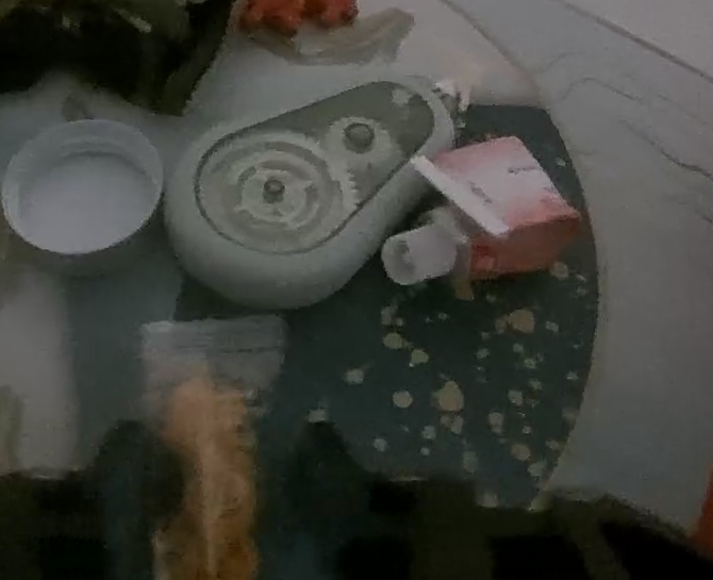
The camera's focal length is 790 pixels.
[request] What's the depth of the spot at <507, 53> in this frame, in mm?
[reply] Relative to the camera, the spot at <507, 53> sits at a depth of 248 mm.
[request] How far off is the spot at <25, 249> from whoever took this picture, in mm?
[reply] In this image, the depth of the spot at <25, 249> is roughly 189 mm.
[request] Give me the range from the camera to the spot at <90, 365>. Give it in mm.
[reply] The photo places the spot at <90, 365> at a depth of 178 mm.
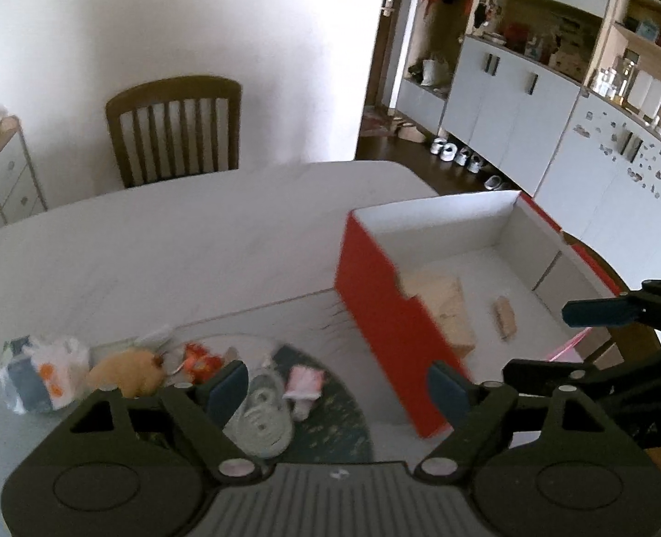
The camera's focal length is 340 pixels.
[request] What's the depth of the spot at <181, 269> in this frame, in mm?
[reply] Relative to the camera, the spot at <181, 269> sits at a depth of 399 mm.
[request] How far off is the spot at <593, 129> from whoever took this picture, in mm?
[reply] In this image, the depth of the spot at <593, 129> is roughly 1342 mm.
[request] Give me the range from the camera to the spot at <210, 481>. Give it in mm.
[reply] The photo places the spot at <210, 481> at a depth of 57 mm.
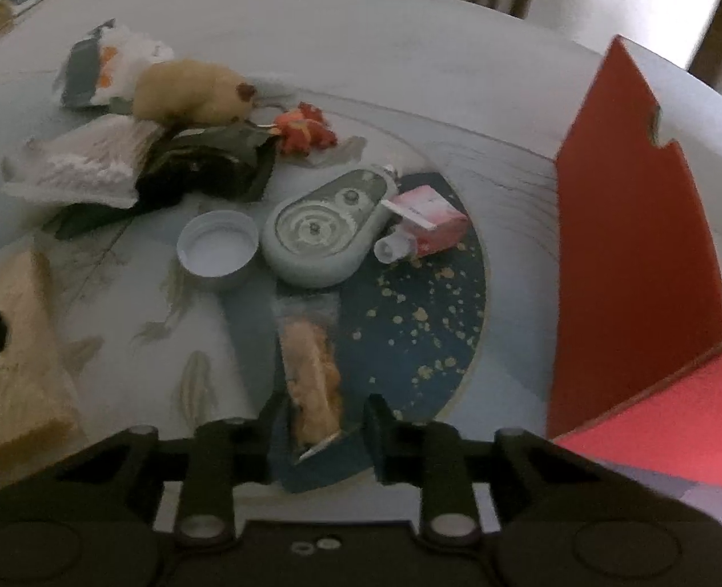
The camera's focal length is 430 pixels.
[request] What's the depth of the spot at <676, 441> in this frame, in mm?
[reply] Relative to the camera, the spot at <676, 441> sits at a depth of 133 mm.
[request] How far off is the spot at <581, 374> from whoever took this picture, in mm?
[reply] In this image, the depth of the spot at <581, 374> is roughly 163 mm.
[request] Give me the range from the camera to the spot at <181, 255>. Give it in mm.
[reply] The photo places the spot at <181, 255> at a depth of 190 mm.
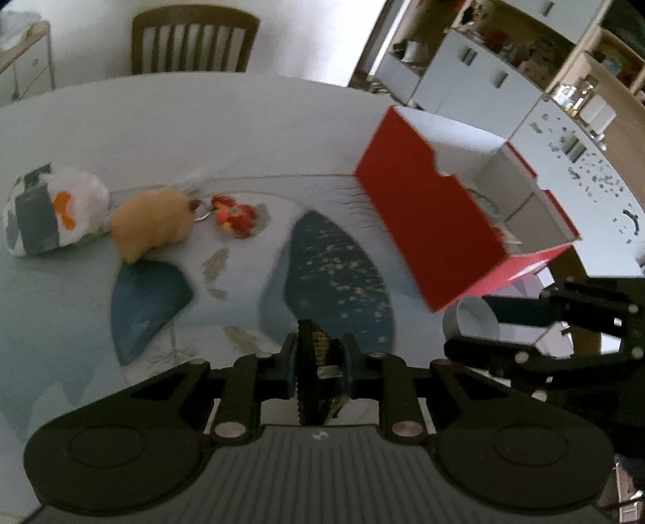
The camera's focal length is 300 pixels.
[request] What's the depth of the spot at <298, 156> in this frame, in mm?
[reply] Relative to the camera, the spot at <298, 156> sits at a depth of 366 mm.
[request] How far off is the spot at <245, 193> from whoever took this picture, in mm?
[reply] In this image, the depth of the spot at <245, 193> is roughly 303 mm.
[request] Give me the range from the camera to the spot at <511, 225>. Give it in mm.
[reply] The photo places the spot at <511, 225> at a depth of 442 mm.
